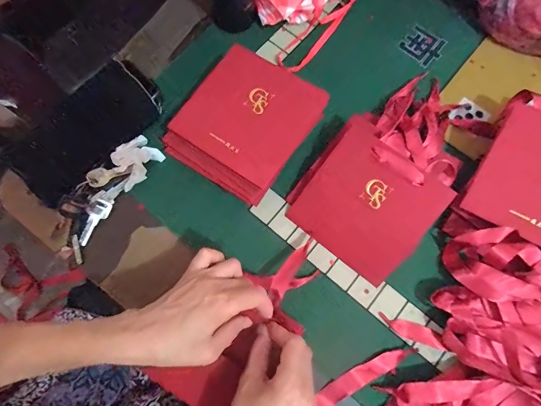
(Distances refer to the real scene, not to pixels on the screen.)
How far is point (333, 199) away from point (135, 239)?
0.25 m

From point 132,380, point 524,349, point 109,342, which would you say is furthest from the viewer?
point 132,380

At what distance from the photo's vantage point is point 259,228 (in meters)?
0.42

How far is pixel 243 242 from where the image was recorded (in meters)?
0.41

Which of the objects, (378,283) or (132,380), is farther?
(132,380)

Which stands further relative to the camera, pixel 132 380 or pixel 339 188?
pixel 132 380

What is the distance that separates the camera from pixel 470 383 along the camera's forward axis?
1.116ft

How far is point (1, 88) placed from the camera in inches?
37.65

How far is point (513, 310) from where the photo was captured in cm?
35.2

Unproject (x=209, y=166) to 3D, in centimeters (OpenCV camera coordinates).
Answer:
(-7.5, -4.5, 40.8)

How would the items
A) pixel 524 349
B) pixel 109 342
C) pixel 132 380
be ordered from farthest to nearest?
1. pixel 132 380
2. pixel 524 349
3. pixel 109 342

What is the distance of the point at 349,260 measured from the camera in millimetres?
402

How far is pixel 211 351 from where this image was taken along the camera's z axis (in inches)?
12.18

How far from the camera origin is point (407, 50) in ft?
1.57

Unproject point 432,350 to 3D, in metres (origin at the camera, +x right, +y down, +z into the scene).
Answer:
(0.180, 0.163, 0.366)

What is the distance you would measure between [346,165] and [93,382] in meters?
0.42

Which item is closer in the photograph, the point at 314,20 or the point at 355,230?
the point at 355,230

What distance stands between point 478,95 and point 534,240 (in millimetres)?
214

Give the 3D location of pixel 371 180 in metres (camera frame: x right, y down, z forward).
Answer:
(0.118, -0.027, 0.385)

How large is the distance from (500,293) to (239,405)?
0.962 ft

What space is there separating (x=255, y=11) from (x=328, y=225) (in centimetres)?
32.0

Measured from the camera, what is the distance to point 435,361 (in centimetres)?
36.6

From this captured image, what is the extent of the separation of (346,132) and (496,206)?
0.19 metres
